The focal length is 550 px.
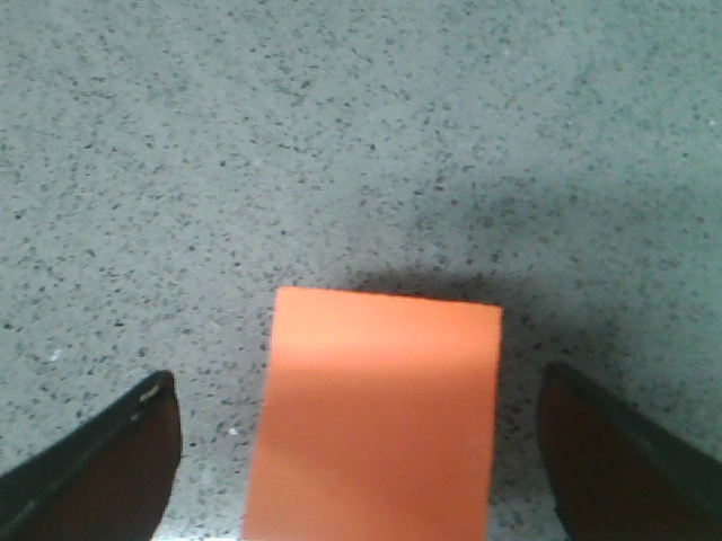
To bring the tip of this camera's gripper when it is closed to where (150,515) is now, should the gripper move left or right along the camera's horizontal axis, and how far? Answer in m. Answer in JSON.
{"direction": "left", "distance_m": 0.040}

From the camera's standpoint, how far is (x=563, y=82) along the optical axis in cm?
23.0

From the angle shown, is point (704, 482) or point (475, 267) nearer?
point (704, 482)

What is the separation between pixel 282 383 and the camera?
0.14 metres

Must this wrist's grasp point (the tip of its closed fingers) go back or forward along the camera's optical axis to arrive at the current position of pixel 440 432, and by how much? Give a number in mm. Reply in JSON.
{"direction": "forward", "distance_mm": 21}

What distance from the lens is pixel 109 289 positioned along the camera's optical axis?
8.29 inches

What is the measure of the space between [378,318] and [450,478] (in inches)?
1.67

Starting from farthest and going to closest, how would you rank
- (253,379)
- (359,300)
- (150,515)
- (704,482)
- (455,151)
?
(455,151)
(253,379)
(359,300)
(150,515)
(704,482)

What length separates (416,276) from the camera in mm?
210

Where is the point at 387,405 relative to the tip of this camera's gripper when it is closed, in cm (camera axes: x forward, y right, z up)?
(2.3, 0.5, -0.5)

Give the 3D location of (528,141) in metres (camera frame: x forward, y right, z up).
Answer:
(0.223, 0.069, 0.046)

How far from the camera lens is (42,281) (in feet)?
0.69

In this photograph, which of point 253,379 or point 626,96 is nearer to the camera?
point 253,379

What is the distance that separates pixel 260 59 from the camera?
0.773 ft

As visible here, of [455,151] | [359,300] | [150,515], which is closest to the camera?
[150,515]

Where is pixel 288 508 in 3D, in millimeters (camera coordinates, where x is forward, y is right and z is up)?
(134, -16, -60)

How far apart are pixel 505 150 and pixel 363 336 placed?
4.57 inches

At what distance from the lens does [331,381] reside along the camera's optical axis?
0.14m

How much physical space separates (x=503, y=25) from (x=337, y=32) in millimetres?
70

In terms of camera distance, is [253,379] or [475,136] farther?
[475,136]

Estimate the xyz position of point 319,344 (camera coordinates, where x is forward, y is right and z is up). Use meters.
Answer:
(0.144, -0.010, -0.022)

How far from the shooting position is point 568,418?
0.10m

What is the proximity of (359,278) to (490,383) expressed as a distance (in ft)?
0.26

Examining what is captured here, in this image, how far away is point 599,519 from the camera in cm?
9.3

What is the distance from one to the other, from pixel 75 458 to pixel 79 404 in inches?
5.31

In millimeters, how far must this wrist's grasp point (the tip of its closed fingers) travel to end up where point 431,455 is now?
30

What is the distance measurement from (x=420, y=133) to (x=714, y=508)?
180 mm
